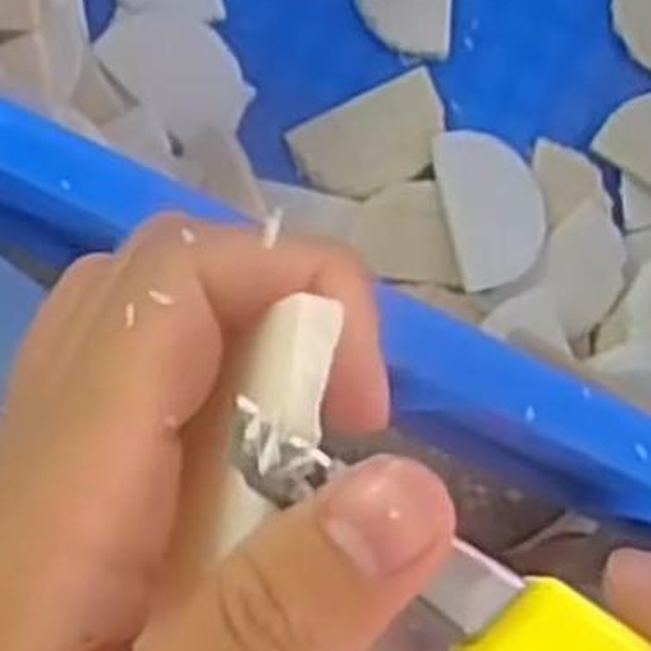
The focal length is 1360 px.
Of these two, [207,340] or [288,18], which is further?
[288,18]

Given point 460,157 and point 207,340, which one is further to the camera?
point 460,157

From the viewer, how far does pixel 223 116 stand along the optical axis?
0.57 meters

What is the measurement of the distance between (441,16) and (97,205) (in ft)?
0.91

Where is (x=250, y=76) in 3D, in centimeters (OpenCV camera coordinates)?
(-3.2, -10.7, 58.3)

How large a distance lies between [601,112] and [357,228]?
0.12m

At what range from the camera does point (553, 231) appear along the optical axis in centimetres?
59.4

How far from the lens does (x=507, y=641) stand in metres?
0.18

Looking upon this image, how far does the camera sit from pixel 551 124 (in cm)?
60.4

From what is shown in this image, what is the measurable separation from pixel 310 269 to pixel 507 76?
1.440ft

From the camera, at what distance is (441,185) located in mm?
586

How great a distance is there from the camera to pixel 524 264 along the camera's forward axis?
586 mm

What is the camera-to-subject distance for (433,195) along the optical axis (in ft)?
1.92

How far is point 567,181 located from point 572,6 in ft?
0.26

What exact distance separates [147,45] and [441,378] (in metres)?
0.26

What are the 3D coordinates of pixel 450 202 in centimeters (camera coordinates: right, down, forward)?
(5.2, -5.2, 58.4)

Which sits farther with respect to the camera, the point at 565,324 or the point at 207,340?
the point at 565,324

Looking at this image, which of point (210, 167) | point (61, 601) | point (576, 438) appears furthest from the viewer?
point (210, 167)

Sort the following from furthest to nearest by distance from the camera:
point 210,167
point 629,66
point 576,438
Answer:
point 629,66 > point 210,167 > point 576,438

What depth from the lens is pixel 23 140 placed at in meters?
0.35

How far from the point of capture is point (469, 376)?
1.228ft

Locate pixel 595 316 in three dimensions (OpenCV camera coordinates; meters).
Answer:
(0.114, -0.004, 0.598)

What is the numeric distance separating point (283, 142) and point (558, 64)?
0.13 meters
